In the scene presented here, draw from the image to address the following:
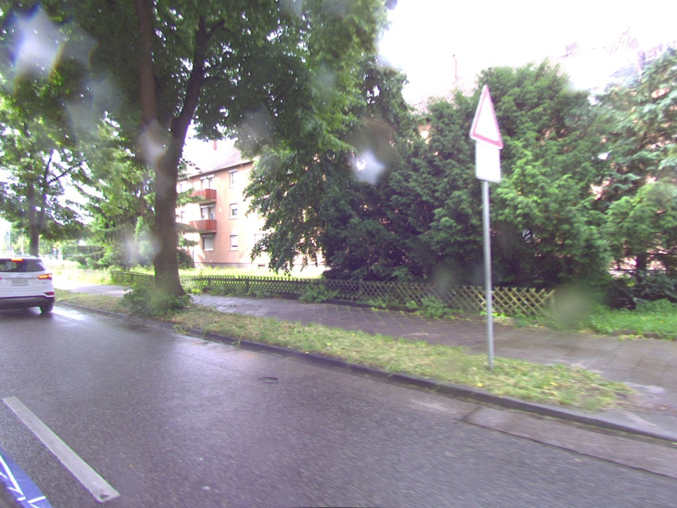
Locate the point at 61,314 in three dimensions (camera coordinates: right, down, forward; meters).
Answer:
(-7.66, 1.63, 11.65)

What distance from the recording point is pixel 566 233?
27.7 ft

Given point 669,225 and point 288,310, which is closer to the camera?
point 669,225

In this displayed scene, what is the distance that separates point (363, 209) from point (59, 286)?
9387mm

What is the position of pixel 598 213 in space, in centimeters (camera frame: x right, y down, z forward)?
(576, -86, 933)

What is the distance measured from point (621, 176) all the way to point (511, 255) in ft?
10.3

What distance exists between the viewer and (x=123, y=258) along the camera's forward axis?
34.6 meters

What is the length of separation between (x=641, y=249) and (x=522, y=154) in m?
3.13

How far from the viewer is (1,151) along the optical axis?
19.0 meters

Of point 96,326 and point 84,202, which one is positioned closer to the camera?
point 96,326

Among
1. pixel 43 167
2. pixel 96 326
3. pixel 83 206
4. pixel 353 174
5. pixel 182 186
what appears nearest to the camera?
pixel 96 326

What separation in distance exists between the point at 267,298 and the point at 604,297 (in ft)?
31.1

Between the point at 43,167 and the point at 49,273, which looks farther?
the point at 43,167

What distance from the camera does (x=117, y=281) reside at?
22519 mm

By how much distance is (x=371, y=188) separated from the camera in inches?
529

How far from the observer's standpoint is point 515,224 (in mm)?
9691

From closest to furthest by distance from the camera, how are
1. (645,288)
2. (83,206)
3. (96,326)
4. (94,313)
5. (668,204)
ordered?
(668,204), (96,326), (645,288), (94,313), (83,206)

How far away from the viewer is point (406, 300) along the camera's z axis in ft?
38.8

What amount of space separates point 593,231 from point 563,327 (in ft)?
6.13

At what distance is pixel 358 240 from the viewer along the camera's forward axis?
41.8ft

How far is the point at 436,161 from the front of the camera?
12.1 m

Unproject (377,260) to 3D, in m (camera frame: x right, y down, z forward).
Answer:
(1.23, 0.19, 13.45)

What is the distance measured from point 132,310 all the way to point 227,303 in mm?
2993
